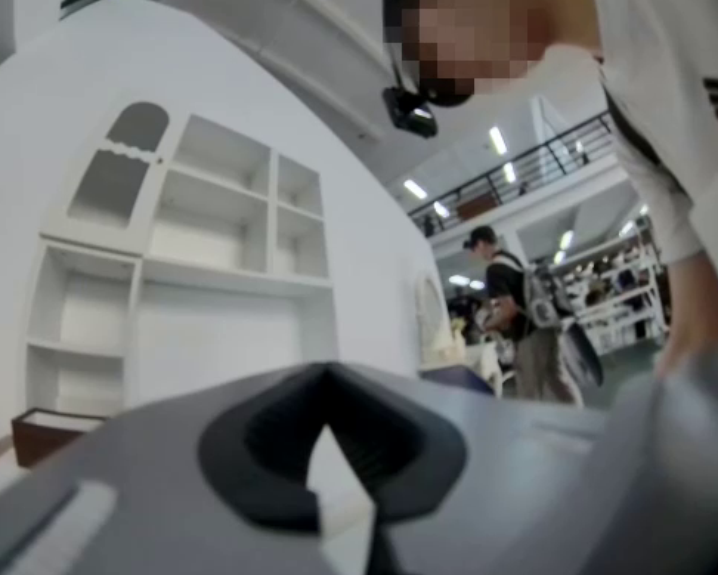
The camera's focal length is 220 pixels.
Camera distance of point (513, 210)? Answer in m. About 3.72 metres.
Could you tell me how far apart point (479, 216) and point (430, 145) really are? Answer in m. About 2.29 metres.
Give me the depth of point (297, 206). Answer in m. About 1.13 metres.
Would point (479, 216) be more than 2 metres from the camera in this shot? Yep.
